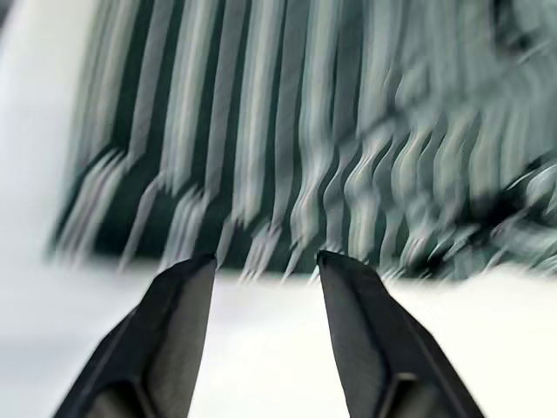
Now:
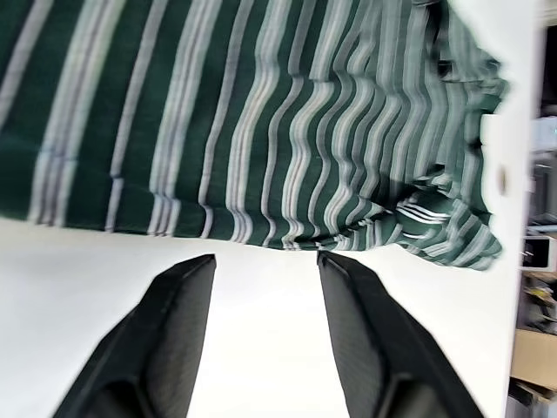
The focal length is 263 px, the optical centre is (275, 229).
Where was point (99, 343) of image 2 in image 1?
on the gripper
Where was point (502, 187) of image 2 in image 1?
out of view
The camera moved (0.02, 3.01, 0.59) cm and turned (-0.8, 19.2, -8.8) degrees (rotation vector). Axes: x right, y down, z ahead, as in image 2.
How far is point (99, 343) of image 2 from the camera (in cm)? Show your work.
Match in image 1: it moves with the camera, so can't triangulate
Depth ≈ 6.0 cm
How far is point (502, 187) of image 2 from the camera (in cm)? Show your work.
Match in image 1: out of view, so can't triangulate
Depth ≈ 39.8 cm
